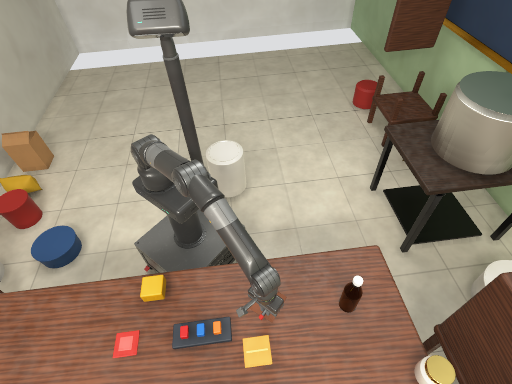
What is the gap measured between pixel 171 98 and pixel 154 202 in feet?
7.808

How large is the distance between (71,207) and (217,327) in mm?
1985

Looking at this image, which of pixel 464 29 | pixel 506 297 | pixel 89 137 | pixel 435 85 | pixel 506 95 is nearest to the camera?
pixel 506 297

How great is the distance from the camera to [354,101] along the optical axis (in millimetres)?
3176

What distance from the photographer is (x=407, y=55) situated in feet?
10.521

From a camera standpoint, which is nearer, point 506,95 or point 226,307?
point 226,307

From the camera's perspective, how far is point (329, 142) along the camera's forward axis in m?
2.842

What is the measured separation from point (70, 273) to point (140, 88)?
238.0 centimetres

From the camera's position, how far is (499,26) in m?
2.083

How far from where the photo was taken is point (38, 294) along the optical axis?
1184 millimetres

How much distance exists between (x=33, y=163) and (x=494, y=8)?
148.68 inches

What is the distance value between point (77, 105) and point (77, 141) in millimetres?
695

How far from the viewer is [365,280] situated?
1.165 metres

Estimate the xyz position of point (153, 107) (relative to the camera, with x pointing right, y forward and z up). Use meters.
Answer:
(-1.122, 3.358, 0.925)

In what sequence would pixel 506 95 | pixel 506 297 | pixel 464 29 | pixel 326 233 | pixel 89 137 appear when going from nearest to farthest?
pixel 506 297
pixel 506 95
pixel 326 233
pixel 464 29
pixel 89 137

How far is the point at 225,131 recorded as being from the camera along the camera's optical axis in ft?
9.907

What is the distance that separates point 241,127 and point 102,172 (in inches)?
52.85

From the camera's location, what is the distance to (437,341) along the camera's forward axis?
51.19 inches

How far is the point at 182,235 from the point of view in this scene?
1.734 meters

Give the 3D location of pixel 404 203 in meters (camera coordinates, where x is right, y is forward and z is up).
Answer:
(1.117, 2.308, -0.087)

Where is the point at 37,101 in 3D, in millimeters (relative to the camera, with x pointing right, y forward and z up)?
(-2338, 3283, 968)

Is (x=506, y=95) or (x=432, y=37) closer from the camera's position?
(x=506, y=95)

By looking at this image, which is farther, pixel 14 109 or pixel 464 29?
pixel 14 109
